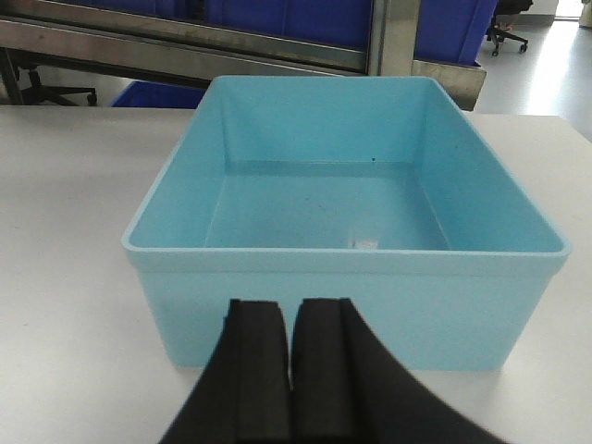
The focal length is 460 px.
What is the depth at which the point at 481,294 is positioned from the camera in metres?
0.260

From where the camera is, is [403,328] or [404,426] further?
[403,328]

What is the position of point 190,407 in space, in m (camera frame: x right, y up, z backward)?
(-0.017, -0.032, -0.073)

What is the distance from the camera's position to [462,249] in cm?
37.7

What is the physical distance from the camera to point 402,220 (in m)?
0.440

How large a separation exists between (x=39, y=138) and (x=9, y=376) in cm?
40.0

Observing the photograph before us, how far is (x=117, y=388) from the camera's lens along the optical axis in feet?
0.942

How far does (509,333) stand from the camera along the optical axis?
0.280m

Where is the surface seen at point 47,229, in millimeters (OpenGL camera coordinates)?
(-232, -21, -430)

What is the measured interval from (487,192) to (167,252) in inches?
9.14

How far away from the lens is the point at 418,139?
514mm

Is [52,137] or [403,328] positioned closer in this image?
[403,328]

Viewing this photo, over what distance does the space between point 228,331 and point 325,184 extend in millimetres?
406

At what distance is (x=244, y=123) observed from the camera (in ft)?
1.701

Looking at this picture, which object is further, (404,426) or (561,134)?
(561,134)

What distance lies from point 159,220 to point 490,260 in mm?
201

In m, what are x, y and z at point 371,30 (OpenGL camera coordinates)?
(0.097, 0.228, -0.594)

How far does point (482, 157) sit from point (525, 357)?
14.5cm

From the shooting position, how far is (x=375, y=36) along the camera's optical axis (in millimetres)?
581

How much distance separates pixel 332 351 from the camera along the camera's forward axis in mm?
96

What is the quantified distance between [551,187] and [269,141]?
1.035 feet

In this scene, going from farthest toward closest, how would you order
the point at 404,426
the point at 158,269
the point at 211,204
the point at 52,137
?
the point at 52,137
the point at 211,204
the point at 158,269
the point at 404,426

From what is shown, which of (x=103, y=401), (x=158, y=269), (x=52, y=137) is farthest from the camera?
(x=52, y=137)
